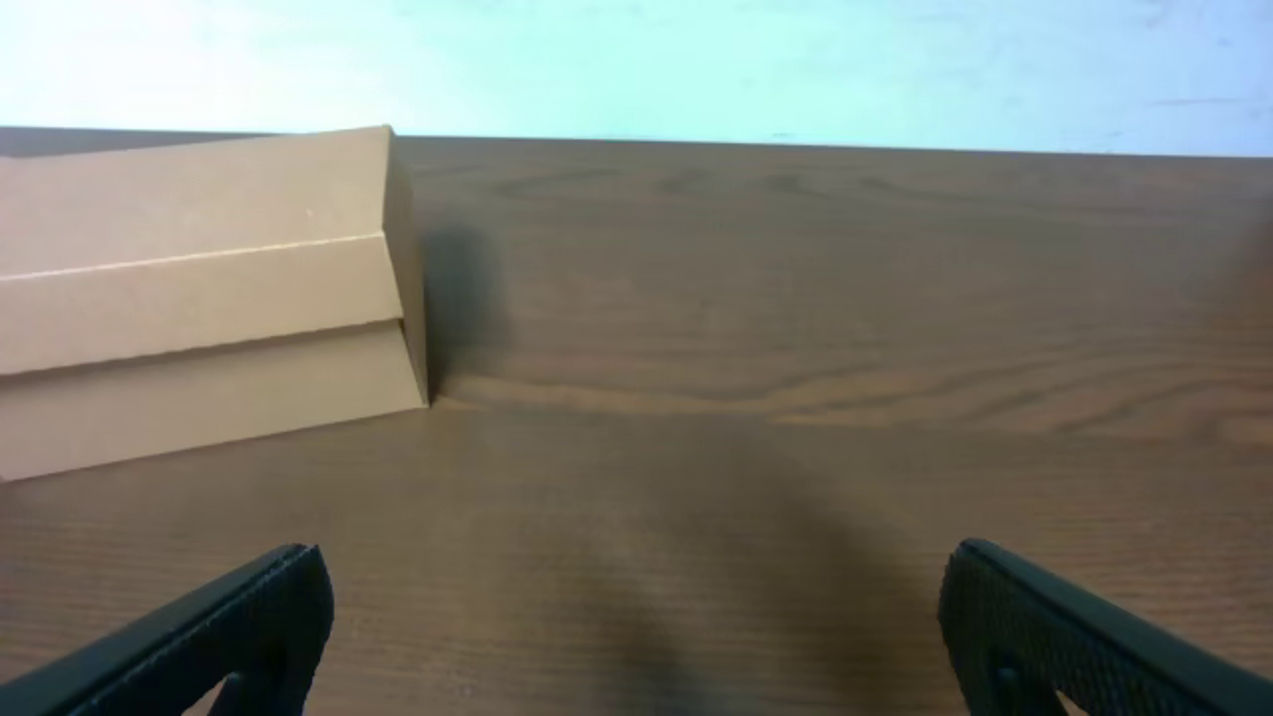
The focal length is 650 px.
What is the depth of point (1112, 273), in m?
0.429
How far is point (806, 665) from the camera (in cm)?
23.2
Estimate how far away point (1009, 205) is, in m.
0.503
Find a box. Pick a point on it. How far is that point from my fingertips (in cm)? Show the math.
Where the fingertips would meet: at (629, 592), depth ≈ 9.5 cm
Box: at (213, 271), depth ≈ 25.3 cm
Forward = object depth - fingertip depth = 25.3 - 9.5 = 15.8 cm
Right of the fingertips ≈ -16.4 cm
Down from the fingertips ≈ -6.8 cm
Straight-line distance = √(forward² + right² + down²) = √(15.8² + (-16.4)² + (-6.8)²) = 23.8 cm
